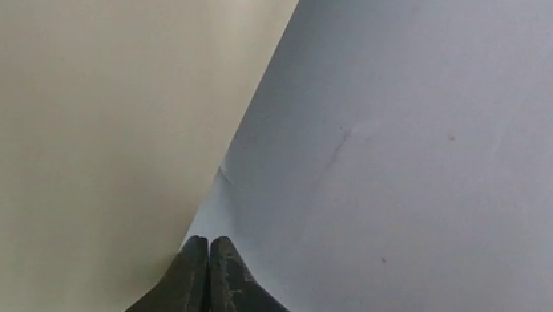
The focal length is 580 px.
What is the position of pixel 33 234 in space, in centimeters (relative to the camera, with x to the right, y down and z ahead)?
(-5.0, 1.6, 11.3)

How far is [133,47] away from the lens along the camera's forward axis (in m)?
0.105

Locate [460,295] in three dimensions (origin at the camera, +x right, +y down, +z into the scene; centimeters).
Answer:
(3.5, 2.7, 11.5)

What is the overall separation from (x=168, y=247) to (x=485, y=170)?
72mm

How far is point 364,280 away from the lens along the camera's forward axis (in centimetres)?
13.0

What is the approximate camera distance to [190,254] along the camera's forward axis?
0.403ft

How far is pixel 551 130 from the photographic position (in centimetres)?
10.5

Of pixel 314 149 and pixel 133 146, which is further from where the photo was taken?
pixel 314 149

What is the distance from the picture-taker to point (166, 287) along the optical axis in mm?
102

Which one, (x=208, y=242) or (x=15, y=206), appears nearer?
(x=15, y=206)

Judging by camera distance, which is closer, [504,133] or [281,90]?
[504,133]

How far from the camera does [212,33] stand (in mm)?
114

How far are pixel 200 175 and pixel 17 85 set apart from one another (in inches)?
1.90

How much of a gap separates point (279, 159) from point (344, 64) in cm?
2.9

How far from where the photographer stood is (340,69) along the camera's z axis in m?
0.134

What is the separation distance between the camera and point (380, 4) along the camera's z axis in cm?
12.6

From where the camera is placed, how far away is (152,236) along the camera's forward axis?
0.132 metres

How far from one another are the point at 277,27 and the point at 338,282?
5.9cm

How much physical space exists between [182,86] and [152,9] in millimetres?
18

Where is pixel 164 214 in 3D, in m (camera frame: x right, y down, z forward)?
(-0.026, 0.014, 0.131)

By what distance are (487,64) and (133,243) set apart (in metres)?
0.083
